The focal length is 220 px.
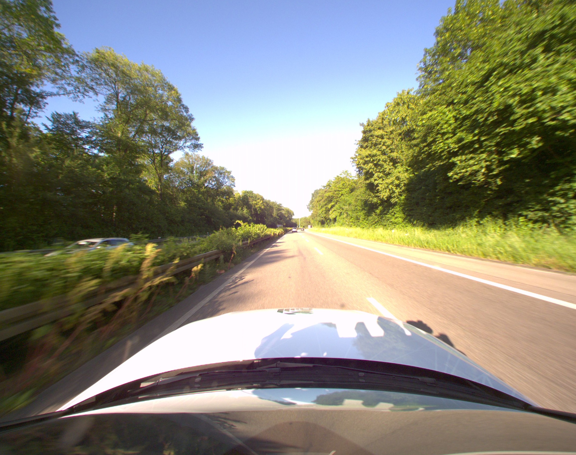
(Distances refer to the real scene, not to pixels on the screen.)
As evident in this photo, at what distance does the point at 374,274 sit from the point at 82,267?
6843 mm

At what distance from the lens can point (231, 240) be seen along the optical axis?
9932 mm

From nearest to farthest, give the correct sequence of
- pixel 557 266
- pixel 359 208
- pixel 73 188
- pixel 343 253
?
1. pixel 557 266
2. pixel 343 253
3. pixel 73 188
4. pixel 359 208

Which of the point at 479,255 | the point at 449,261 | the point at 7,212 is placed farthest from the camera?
the point at 7,212

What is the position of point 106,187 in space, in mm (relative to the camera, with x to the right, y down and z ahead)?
(-16890, -3453, 19596)

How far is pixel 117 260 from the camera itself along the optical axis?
3279 millimetres

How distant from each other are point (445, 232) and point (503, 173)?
213 inches

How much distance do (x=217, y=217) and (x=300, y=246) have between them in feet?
149

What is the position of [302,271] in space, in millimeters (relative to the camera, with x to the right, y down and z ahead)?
(364, 1575, 7579)

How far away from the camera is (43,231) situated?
53.7 ft

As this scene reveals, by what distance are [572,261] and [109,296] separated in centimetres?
1161

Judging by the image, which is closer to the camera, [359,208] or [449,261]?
[449,261]

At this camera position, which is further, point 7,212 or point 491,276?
point 7,212

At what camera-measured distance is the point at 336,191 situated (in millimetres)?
62095

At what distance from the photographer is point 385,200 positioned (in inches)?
1143

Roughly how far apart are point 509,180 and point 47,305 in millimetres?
17884

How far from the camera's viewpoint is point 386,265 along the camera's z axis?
8.34 m

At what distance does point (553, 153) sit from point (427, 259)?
27.0ft

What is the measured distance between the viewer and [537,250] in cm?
780

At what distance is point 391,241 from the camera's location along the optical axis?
18728mm

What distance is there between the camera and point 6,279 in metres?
2.24

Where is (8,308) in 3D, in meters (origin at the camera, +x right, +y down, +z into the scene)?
(-2.91, 0.83, 2.21)

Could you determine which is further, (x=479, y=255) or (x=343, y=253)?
(x=343, y=253)
